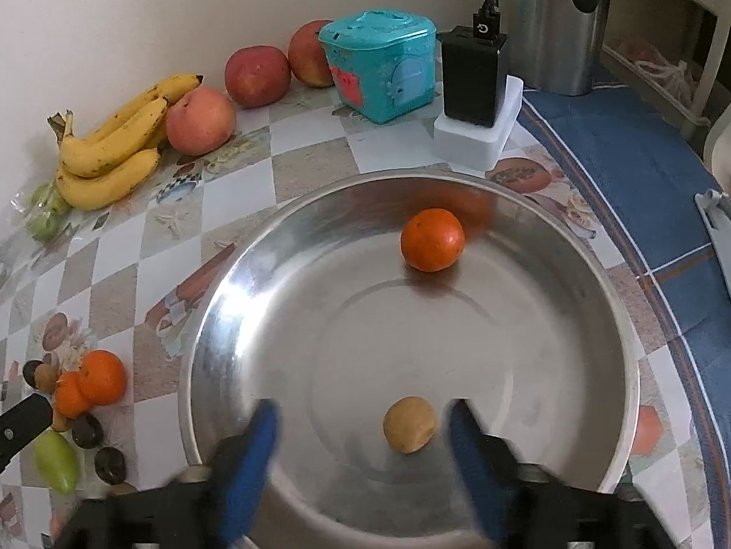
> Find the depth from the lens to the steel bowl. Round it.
17 centimeters from the camera.
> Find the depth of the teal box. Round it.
21 centimeters from the camera.
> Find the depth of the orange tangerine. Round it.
18 centimeters from the camera.
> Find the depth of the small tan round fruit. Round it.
15 centimeters from the camera.
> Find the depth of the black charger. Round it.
17 centimeters from the camera.
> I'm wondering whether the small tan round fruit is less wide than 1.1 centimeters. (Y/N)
N
